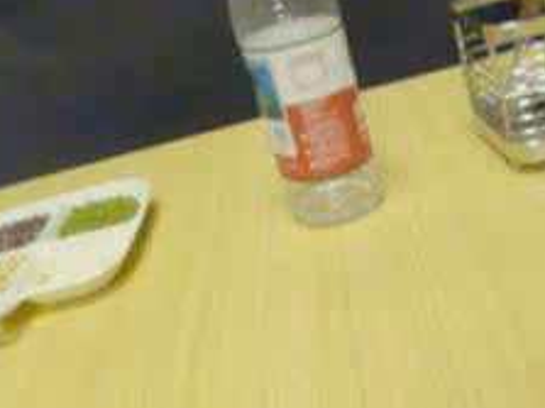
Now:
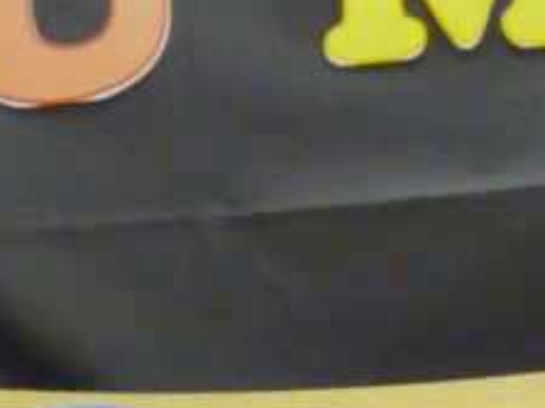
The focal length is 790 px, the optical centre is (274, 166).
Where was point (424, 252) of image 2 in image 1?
[164, 9]
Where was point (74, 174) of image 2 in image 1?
out of view
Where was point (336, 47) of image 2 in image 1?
out of view
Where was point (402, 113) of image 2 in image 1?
out of view
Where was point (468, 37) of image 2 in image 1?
out of view
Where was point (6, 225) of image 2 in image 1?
out of view
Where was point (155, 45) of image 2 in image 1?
out of view
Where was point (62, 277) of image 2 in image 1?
out of view
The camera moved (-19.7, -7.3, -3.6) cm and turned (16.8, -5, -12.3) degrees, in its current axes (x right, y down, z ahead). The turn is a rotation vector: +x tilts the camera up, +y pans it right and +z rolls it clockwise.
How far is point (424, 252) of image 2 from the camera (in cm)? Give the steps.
In image 1: (164, 9)
Lens distortion: too large to triangulate
Depth: about 88.7 cm
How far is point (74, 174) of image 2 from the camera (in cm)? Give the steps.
In image 1: out of view, so can't triangulate
Depth: about 90.8 cm
